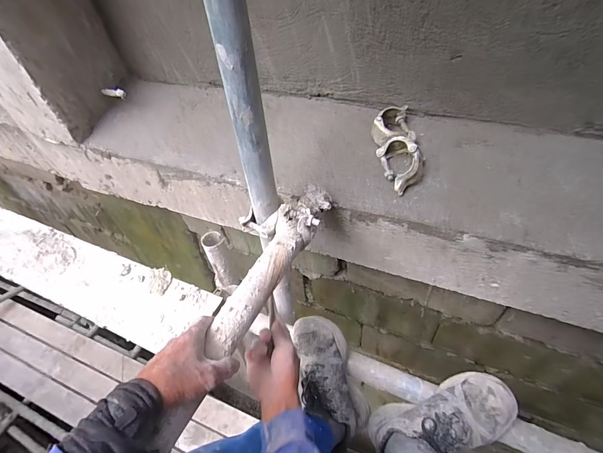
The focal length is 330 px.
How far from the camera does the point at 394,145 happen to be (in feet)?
2.15

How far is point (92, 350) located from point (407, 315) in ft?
7.37

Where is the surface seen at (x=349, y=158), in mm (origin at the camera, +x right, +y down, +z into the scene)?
(100, -141, 677)

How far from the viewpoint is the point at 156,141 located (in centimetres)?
83.8

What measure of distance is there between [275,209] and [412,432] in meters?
0.44

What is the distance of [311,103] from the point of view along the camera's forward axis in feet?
2.48

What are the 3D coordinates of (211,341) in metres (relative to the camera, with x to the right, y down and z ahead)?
(-0.115, 0.148, 0.420)

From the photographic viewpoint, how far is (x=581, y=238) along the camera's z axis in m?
0.52

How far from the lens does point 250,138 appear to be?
1.544ft

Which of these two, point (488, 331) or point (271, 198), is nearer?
point (271, 198)

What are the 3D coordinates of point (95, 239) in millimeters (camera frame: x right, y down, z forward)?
(-1029, 66, 1635)

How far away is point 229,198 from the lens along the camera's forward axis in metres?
0.79

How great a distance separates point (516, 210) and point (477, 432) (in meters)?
0.38

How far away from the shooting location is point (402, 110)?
677 mm

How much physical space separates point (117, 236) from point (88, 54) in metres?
0.88

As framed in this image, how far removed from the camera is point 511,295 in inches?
24.95

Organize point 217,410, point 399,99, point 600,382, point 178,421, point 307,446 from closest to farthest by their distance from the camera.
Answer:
point 178,421 → point 307,446 → point 399,99 → point 600,382 → point 217,410

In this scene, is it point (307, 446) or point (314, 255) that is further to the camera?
point (314, 255)

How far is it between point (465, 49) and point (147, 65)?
0.79m

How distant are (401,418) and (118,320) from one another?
577 mm

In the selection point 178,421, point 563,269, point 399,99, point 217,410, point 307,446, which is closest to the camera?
point 178,421

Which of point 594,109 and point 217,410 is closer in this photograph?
point 594,109

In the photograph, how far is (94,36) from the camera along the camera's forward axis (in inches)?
32.92
